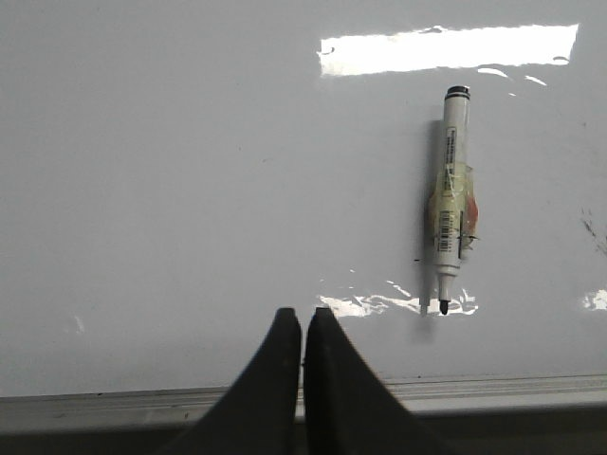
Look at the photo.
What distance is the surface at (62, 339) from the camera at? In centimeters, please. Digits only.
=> 27
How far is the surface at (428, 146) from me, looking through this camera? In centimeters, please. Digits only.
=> 30
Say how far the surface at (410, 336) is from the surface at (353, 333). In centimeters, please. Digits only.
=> 3
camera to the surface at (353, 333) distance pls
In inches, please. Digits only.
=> 11
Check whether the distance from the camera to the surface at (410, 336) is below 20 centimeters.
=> no
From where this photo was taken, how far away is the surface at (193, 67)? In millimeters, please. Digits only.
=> 308
